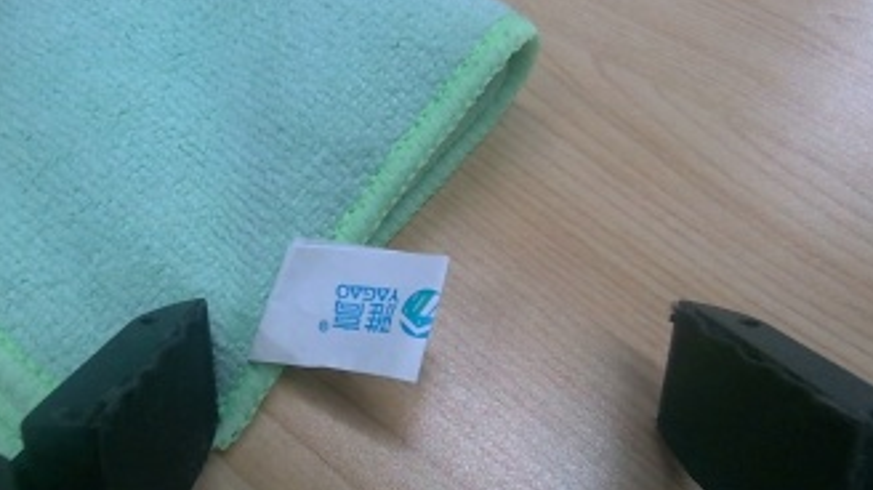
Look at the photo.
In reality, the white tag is 2.7 cm wide.
